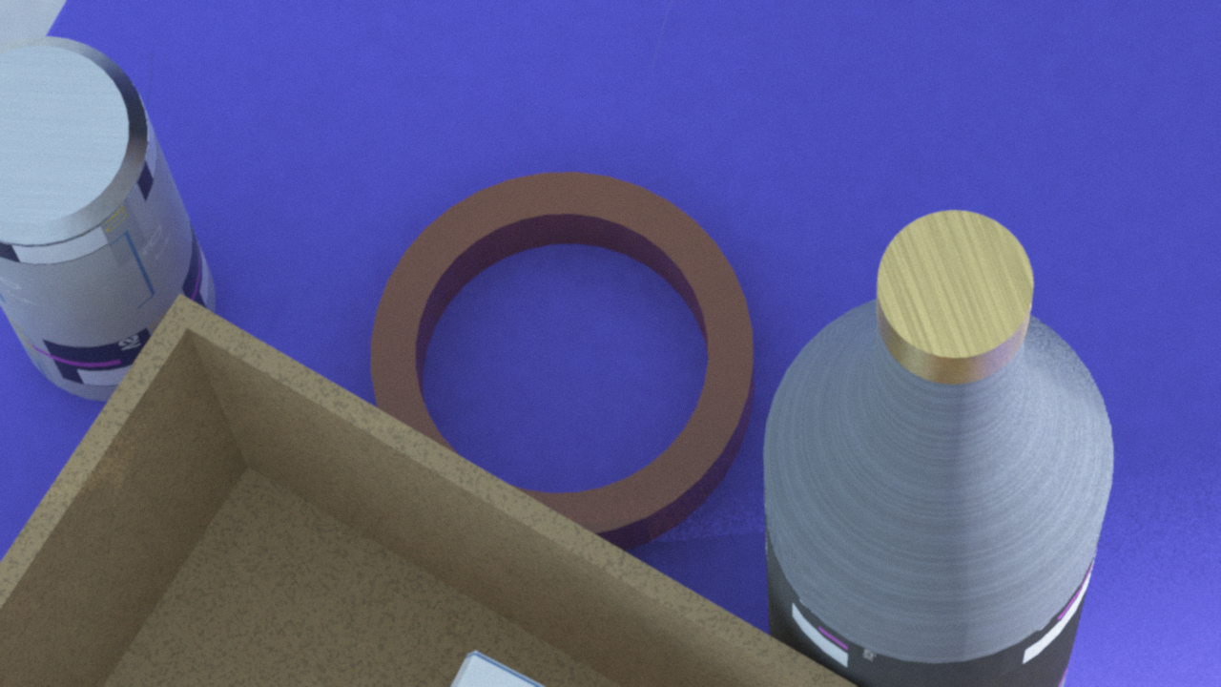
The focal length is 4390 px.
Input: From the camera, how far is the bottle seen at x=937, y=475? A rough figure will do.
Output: 0.90 metres
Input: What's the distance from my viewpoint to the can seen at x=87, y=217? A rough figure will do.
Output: 1.04 metres
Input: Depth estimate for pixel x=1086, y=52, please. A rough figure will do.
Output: 1.18 metres
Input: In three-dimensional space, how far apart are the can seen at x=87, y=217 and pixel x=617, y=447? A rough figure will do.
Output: 0.18 metres
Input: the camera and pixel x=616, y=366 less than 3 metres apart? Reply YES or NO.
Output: YES
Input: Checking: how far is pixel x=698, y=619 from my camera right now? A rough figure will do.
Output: 1.01 metres
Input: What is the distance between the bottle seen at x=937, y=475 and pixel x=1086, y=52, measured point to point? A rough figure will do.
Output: 0.30 metres
